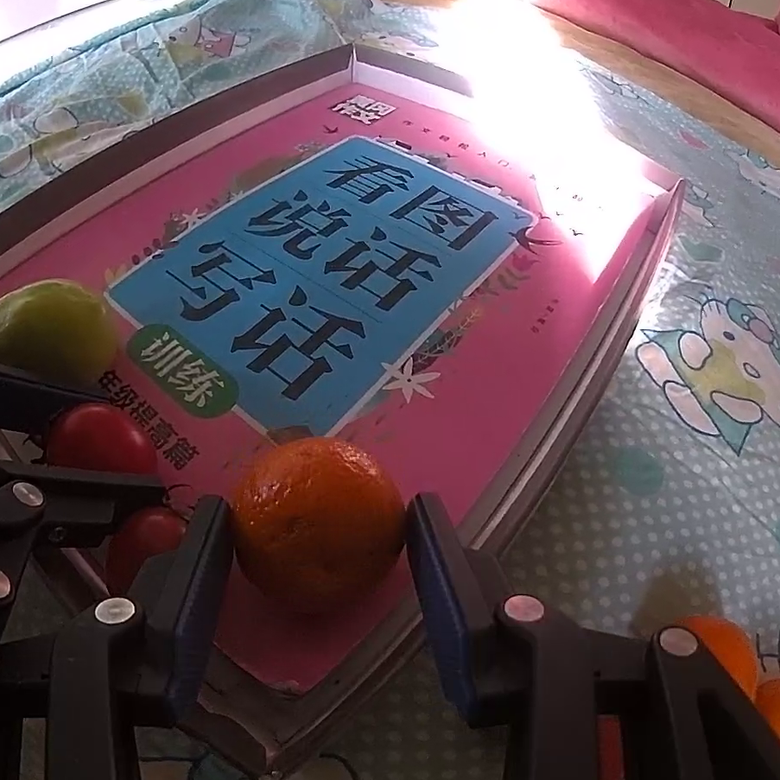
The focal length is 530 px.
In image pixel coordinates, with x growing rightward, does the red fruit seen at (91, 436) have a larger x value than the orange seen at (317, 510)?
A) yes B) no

B

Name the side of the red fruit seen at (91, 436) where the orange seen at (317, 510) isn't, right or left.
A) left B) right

A

